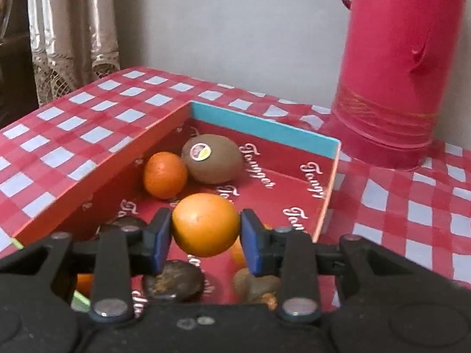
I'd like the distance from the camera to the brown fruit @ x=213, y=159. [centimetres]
Approximately 29.3 centimetres.
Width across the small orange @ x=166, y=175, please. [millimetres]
Approximately 40 millimetres.
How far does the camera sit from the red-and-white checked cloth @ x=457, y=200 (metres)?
Approximately 0.282 metres.
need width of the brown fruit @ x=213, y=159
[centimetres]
Approximately 5.2 centimetres.
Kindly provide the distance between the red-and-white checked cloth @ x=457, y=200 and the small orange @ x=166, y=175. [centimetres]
Approximately 32.8 centimetres.
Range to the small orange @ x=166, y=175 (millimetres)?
Approximately 279 millimetres.
